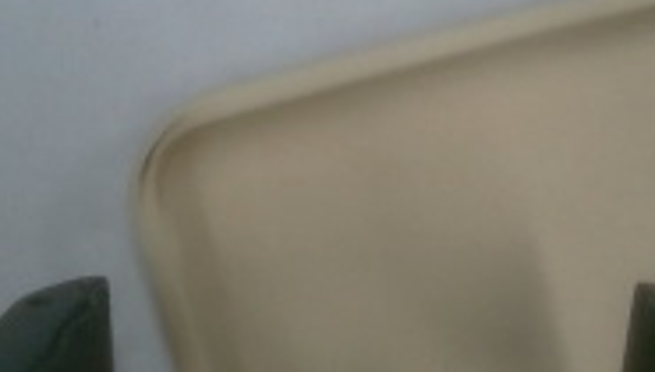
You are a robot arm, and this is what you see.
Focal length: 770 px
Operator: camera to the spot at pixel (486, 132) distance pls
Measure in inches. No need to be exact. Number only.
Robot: 5
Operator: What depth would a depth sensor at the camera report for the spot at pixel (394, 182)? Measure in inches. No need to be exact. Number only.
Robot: 5
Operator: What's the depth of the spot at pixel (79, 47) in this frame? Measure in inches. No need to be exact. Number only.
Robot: 5
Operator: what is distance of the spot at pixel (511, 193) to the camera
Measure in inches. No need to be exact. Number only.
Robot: 5
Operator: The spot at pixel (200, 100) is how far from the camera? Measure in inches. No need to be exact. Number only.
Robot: 5
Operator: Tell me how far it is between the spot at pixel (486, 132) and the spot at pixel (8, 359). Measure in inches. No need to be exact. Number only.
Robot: 3
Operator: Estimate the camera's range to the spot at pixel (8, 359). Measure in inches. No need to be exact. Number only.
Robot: 3
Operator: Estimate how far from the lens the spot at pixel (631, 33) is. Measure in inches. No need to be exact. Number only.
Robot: 5
